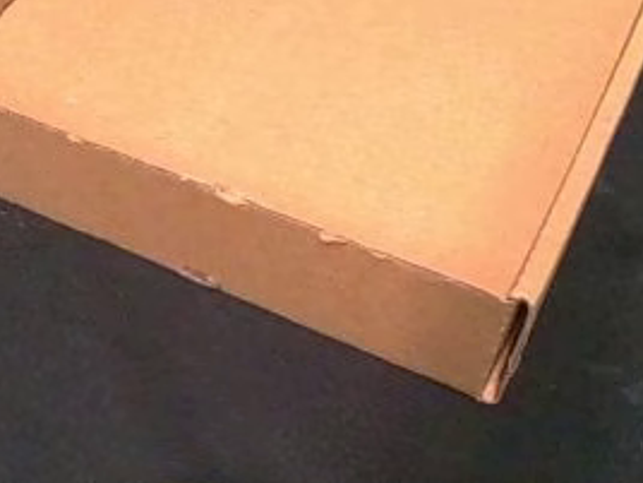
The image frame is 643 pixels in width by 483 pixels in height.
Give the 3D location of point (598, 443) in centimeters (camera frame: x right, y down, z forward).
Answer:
(6.4, 4.7, 21.8)

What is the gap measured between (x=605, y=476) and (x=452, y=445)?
3.5 centimetres

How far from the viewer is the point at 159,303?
0.784ft

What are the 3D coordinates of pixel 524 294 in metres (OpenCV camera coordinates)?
(0.042, 0.011, 0.198)

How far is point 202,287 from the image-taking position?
0.796 feet

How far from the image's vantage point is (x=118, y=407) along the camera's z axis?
21.9cm

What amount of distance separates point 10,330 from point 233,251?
2.38 inches

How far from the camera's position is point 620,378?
0.229m

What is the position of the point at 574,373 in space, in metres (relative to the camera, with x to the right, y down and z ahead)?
(0.061, 0.032, 0.230)

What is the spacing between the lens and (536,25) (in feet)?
1.036

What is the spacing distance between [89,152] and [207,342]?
54mm

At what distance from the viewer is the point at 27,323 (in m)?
0.234

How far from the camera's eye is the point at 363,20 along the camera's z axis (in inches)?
12.36

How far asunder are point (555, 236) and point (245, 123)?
10.7 centimetres

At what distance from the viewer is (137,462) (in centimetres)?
21.0

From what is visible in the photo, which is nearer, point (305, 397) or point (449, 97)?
point (305, 397)

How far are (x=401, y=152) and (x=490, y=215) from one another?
33 mm

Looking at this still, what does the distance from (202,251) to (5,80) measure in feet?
0.340

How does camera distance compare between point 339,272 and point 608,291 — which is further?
point 608,291

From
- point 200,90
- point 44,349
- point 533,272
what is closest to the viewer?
point 533,272

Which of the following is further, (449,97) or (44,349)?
(449,97)

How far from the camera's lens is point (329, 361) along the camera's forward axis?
22.9 cm

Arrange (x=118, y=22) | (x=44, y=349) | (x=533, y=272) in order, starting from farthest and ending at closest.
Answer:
(x=118, y=22) → (x=44, y=349) → (x=533, y=272)
